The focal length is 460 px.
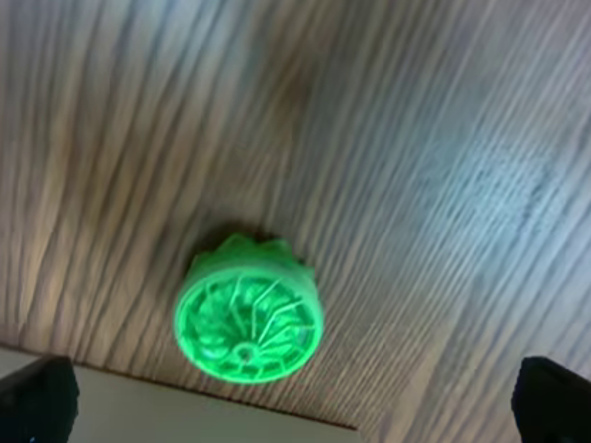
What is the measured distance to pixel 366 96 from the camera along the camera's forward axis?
0.150m

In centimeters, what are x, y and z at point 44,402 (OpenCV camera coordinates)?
(-4.6, 3.3, 8.5)

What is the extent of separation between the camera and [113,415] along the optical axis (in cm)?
17.8

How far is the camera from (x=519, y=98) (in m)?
0.153

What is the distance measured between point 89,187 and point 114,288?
4.2 centimetres

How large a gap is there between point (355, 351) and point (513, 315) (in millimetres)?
67

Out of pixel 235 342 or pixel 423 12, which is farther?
pixel 235 342

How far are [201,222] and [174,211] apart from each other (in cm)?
1.0

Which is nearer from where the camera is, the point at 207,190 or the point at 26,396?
the point at 26,396

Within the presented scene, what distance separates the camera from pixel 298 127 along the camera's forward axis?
0.502ft

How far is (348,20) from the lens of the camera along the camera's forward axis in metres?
0.139

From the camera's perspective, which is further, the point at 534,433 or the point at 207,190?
the point at 207,190

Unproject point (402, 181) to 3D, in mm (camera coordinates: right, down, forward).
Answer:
(38, -14, 163)

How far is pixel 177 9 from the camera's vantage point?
135 mm

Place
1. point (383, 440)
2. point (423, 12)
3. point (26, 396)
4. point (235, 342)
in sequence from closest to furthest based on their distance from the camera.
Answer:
point (26, 396) → point (423, 12) → point (235, 342) → point (383, 440)

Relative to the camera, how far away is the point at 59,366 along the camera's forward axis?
0.296 feet

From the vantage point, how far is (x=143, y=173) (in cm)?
15.7

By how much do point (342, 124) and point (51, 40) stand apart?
0.094 metres

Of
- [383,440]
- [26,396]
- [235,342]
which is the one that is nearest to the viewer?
[26,396]

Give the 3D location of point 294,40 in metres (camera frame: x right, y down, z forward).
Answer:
(0.000, -0.056, 0.141)

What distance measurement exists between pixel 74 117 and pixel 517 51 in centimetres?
14.4

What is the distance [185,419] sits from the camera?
188 millimetres

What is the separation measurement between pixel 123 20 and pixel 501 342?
0.190m
